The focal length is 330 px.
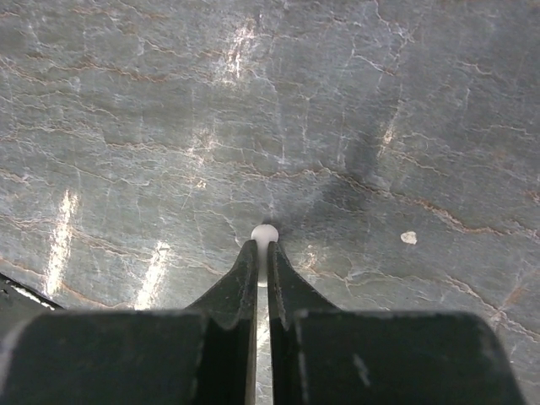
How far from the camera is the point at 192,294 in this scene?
182 mm

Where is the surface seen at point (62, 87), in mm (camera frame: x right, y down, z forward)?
(-97, -55, 154)

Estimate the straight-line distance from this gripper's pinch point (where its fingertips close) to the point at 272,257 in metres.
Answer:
0.025

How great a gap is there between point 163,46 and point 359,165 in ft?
0.317

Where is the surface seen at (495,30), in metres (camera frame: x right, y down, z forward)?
(0.079, -0.060, 0.113)

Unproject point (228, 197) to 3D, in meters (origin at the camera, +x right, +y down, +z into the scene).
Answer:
(-0.019, -0.003, 0.157)

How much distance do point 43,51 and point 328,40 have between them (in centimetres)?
12.9

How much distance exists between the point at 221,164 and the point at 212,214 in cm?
2.6

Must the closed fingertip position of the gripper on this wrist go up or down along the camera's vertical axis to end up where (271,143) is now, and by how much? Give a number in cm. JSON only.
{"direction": "up", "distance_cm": 4.6}

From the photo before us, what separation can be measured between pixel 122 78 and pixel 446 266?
0.168 m

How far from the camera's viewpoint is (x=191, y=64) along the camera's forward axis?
0.453ft

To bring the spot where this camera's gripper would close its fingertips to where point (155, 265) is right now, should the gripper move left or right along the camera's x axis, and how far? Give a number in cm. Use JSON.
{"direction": "left", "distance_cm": 6.0}

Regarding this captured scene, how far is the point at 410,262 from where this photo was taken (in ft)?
0.492

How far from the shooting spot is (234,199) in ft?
0.513

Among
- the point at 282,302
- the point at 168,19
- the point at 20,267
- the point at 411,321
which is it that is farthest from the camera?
the point at 20,267

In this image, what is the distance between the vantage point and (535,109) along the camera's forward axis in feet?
0.391

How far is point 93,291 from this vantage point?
197 mm

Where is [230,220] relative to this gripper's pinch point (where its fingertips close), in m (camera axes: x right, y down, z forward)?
(-0.016, -0.012, 0.012)

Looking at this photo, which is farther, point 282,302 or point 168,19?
point 168,19

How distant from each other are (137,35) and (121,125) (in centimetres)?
4.0

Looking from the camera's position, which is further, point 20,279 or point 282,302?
point 20,279

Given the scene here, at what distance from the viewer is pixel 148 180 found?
162 mm

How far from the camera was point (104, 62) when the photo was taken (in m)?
0.146

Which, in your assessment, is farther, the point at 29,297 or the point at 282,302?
the point at 29,297

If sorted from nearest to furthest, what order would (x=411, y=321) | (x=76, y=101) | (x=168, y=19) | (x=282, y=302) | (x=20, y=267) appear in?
(x=411, y=321)
(x=282, y=302)
(x=168, y=19)
(x=76, y=101)
(x=20, y=267)

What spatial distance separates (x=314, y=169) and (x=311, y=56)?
0.149 feet

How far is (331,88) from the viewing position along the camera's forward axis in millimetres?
131
